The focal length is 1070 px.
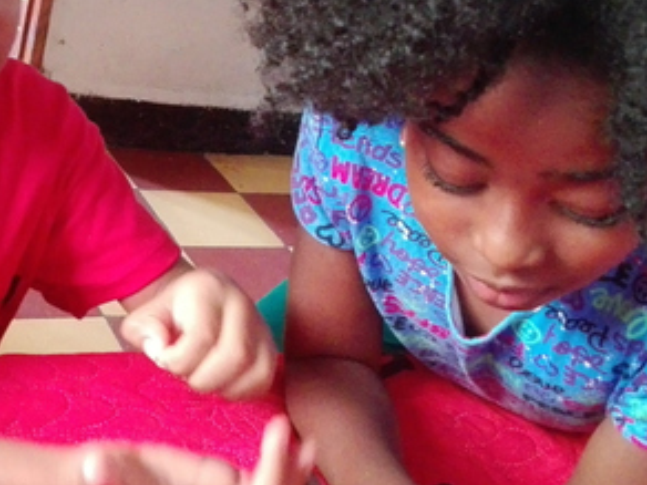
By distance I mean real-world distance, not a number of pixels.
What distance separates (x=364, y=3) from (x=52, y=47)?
1574 mm

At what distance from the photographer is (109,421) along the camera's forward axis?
0.74 meters

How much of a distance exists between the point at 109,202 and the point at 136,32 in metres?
1.34

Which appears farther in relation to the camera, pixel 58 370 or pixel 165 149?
pixel 165 149

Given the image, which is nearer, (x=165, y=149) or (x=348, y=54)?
(x=348, y=54)

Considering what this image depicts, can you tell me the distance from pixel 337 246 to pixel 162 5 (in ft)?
4.48

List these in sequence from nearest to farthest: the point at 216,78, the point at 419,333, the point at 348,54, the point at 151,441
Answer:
the point at 348,54, the point at 151,441, the point at 419,333, the point at 216,78

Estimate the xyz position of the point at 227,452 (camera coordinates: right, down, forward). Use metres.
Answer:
(-0.07, 0.14, 0.75)

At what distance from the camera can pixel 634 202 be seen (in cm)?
60

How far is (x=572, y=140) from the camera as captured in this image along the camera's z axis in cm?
59

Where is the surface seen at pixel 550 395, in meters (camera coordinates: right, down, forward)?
(0.17, 0.12, 0.84)

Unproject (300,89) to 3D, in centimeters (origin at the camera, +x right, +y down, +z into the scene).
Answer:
(-1, -9, 66)

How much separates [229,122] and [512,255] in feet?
5.61

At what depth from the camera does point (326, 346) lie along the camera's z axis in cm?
87

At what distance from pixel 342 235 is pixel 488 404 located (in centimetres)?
19

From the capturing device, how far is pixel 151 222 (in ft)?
2.86

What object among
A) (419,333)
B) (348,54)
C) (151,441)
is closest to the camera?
(348,54)

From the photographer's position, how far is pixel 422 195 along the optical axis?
674 millimetres

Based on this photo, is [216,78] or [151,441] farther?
[216,78]

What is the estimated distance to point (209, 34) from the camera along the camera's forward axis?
2.18 meters

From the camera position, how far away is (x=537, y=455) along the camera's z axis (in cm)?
87

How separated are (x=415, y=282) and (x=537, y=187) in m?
0.24

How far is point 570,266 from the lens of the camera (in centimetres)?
65
